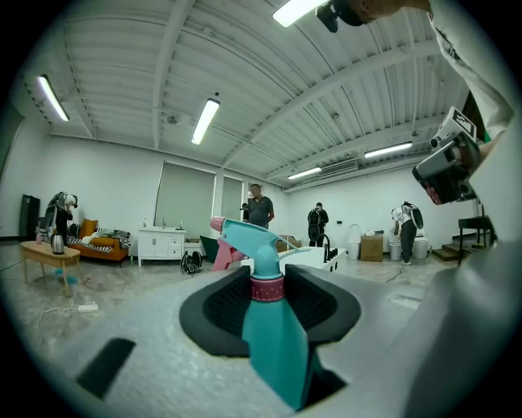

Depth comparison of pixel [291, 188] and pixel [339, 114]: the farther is pixel [291, 188].
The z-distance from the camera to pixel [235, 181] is 4.16 m.
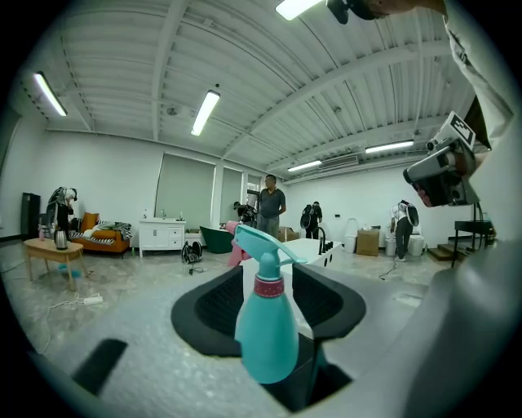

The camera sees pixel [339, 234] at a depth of 3.85 m.
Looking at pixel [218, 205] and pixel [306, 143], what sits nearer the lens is pixel [306, 143].
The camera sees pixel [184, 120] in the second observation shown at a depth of 2.08 m.
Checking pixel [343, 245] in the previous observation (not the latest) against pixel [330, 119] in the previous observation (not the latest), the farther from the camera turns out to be pixel [343, 245] in the previous observation (not the latest).
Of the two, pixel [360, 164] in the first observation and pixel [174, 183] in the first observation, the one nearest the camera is pixel [174, 183] in the first observation.
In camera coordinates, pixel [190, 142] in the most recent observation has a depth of 2.85 m.
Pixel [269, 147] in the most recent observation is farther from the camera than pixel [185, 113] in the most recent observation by 1.71 m.
